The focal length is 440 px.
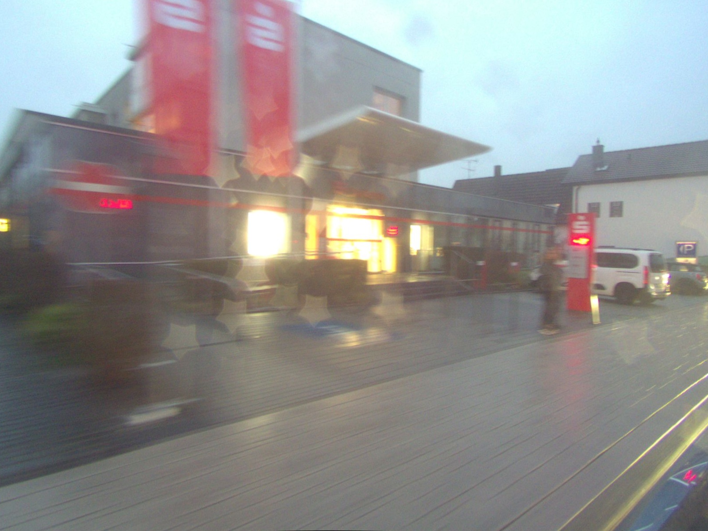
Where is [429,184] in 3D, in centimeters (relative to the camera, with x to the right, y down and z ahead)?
(317, -326, 1862)

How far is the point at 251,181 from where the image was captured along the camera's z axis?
12775 millimetres

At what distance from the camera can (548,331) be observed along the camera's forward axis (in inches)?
338

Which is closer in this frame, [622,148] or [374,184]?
[374,184]

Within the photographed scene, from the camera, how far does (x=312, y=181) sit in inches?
564

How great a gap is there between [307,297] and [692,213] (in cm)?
2601

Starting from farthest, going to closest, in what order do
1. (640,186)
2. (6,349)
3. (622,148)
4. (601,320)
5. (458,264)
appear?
(622,148)
(640,186)
(458,264)
(601,320)
(6,349)

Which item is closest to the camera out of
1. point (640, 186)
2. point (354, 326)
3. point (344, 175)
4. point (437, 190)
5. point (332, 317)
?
point (354, 326)

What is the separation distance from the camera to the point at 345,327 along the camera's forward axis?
26.2 ft

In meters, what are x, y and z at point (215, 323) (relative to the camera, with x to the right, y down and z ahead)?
(-2.38, 0.96, 7.47)

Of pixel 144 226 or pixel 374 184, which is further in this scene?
pixel 374 184

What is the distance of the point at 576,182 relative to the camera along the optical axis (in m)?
30.4

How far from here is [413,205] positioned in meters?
18.0

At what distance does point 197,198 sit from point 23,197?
7112 millimetres

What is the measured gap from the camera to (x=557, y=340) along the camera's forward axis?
26.0 feet

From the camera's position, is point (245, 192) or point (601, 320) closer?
point (601, 320)

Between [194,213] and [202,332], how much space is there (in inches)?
222

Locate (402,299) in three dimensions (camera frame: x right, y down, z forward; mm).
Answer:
(1370, 938, 12572)

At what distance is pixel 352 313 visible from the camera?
31.6 feet

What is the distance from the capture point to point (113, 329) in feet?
13.8

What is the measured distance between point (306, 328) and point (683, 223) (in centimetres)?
2798

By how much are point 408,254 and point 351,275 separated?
6666 millimetres

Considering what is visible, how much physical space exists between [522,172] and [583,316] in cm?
2758
